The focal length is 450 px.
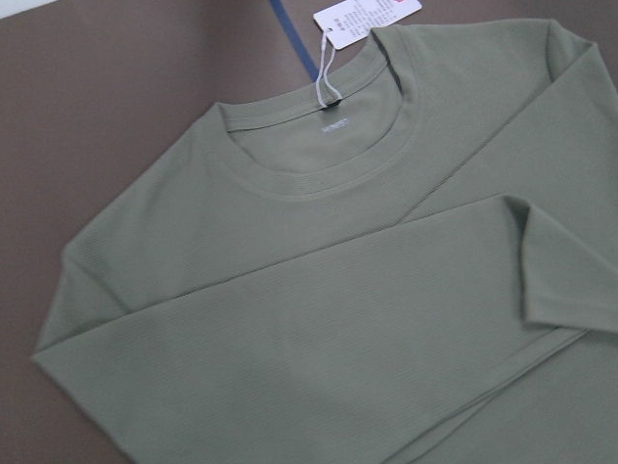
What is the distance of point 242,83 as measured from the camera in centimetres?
39.1

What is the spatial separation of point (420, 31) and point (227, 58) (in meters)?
0.180

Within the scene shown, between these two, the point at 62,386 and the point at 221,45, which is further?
the point at 221,45

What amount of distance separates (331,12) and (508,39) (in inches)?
6.77

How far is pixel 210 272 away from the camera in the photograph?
1.147 ft

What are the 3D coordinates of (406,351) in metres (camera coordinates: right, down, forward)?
(0.075, 0.092, 0.350)

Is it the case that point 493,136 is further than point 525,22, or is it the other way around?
point 525,22

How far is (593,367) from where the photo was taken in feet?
1.195

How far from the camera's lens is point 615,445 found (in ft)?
1.153

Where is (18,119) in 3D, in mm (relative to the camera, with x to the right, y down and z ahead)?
(-231, -89, 361)

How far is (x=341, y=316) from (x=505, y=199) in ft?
0.576

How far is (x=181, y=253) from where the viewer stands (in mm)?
350

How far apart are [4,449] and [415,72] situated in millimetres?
433

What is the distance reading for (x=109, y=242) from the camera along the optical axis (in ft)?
1.133

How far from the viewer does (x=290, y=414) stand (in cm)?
33.0

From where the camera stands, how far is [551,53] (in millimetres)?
434

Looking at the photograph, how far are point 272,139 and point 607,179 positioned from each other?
0.302 metres

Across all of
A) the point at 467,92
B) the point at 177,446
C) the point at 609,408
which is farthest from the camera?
the point at 467,92

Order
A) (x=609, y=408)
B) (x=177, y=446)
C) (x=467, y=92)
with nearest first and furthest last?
(x=177, y=446) < (x=609, y=408) < (x=467, y=92)

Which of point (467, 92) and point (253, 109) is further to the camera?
point (467, 92)

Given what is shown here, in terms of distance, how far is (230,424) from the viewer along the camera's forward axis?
12.76 inches

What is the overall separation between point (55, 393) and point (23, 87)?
0.791 feet

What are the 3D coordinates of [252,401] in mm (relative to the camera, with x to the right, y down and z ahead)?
(-41, 123, 329)
